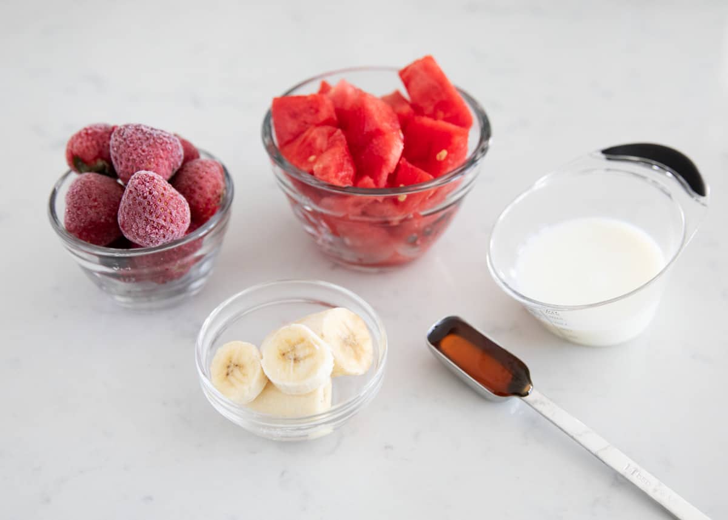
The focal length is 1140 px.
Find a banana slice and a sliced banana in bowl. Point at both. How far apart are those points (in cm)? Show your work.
Banana slice: pixel (292, 402), depth ≈ 54.1 cm
Sliced banana in bowl: pixel (291, 358), depth ≈ 54.1 cm
Offset in the image plane ≈ 2.1 cm
Depth offset = 54.1 - 54.1 = 0.0 cm
Distance = √(offset in the image plane² + depth offset²) = √(2.1² + 0.0²) = 2.1 cm
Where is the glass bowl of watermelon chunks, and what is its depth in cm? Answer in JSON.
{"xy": [376, 159], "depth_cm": 59.4}
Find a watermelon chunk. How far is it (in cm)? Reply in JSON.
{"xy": [368, 131], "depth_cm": 59.7}
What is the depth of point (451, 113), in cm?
61.5
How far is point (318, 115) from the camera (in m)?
0.611
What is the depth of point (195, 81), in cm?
80.6
